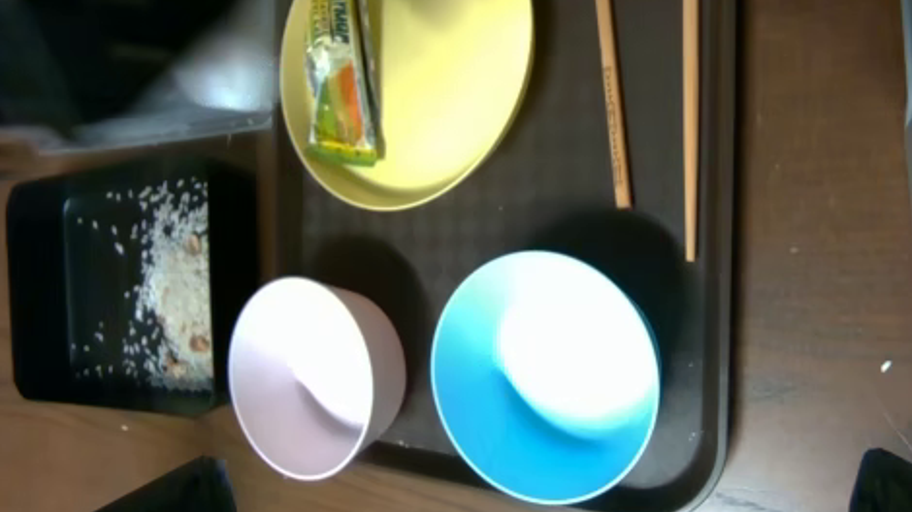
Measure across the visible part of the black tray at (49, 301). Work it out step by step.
Actual size ≈ 20.2 cm
Opposite edges: (128, 162), (139, 410)
Apparent size = √((139 − 128)² + (410 − 162)²) = 248 px
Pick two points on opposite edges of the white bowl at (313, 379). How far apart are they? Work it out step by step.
Actual size ≈ 11.6 cm
Opposite edges: (244, 437), (375, 307)
Apparent size = √((375 − 244)² + (437 − 307)²) = 185 px
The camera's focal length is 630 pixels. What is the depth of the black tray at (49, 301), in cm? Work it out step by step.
Depth = focal length × actual size / apparent size = 630 × 20.2 / 248 = 51.3 cm
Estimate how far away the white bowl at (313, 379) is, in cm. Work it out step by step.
Depth = focal length × actual size / apparent size = 630 × 11.6 / 185 = 39.5 cm
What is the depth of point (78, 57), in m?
0.212
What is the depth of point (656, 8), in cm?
31.1
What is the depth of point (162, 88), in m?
0.247
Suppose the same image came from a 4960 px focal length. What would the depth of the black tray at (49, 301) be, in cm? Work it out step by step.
Depth = focal length × actual size / apparent size = 4960 × 20.2 / 248 = 404.0 cm
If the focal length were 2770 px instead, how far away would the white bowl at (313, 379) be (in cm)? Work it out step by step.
Depth = focal length × actual size / apparent size = 2770 × 11.6 / 185 = 173.7 cm
